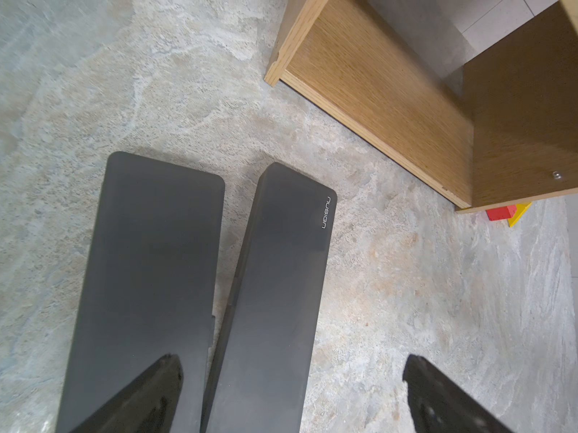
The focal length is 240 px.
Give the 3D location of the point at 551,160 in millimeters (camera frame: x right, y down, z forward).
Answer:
(289, -58, 262)

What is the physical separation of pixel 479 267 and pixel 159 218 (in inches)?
16.49

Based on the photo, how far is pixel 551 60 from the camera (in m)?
0.292

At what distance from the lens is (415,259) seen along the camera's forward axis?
28.4 cm

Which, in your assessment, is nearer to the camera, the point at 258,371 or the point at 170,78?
the point at 258,371

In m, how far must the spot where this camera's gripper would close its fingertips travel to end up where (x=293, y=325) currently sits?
0.087

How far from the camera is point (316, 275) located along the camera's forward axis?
0.632ft

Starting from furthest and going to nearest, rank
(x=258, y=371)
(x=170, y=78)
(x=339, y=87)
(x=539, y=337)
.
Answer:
(x=539, y=337) > (x=339, y=87) > (x=170, y=78) > (x=258, y=371)

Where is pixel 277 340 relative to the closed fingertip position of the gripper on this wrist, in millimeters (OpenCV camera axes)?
(-10, 30, 78)

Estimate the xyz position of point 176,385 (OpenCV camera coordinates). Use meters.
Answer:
(-0.042, 0.059, 0.089)

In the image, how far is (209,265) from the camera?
0.157m

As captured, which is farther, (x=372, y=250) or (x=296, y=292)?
(x=372, y=250)

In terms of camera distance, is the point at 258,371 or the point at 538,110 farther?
the point at 538,110

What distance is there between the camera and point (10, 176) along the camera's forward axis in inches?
5.49

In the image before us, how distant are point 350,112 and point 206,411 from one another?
0.835ft

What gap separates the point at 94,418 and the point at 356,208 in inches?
9.22

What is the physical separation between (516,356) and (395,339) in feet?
0.933

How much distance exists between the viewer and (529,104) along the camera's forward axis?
0.979 ft

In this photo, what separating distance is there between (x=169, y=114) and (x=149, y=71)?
0.030 meters

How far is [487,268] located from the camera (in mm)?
358

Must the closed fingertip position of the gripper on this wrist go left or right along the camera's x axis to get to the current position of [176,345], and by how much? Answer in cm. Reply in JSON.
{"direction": "left", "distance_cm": 6.8}

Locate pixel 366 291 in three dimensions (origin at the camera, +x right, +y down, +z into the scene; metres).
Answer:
(0.078, 0.071, 0.241)

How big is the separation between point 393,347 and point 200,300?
0.670ft

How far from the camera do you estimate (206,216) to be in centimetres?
16.0

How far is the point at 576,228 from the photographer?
53.4cm

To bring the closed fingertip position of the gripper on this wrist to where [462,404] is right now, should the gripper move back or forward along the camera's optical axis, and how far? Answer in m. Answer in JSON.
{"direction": "back", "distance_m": 0.028}

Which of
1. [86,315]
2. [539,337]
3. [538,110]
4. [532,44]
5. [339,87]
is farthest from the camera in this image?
[539,337]
